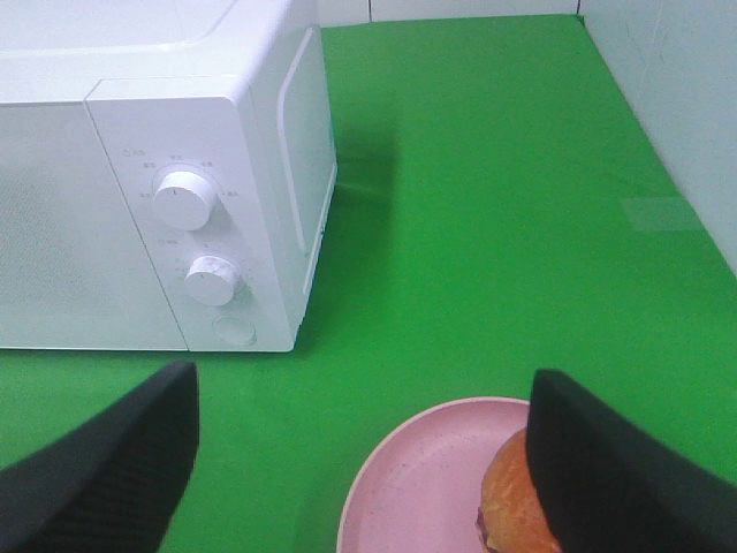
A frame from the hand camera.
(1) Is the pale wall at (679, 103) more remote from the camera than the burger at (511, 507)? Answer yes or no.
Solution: yes
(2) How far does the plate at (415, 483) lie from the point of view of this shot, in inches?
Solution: 16 in
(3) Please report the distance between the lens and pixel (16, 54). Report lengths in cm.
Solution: 39 cm
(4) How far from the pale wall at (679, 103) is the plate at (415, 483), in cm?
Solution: 50 cm
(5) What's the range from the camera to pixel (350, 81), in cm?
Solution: 87 cm
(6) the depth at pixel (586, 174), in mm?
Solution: 650 mm
